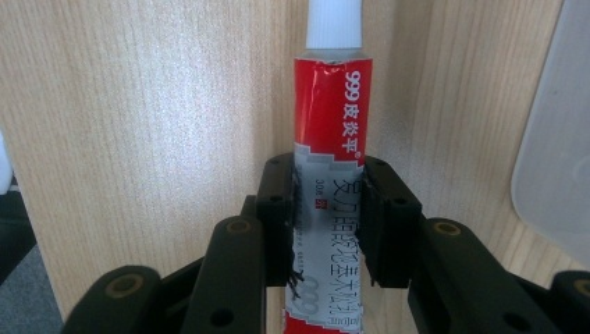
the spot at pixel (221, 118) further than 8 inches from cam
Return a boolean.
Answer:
false
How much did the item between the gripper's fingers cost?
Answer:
Can't tell from the photo
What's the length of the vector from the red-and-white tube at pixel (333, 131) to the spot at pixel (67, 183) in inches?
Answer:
3.7 inches
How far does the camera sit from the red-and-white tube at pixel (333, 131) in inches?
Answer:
3.1 inches
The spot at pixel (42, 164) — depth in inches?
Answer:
4.0 inches
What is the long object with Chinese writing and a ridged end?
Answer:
A tube of ointment or cream
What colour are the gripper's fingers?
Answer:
Black
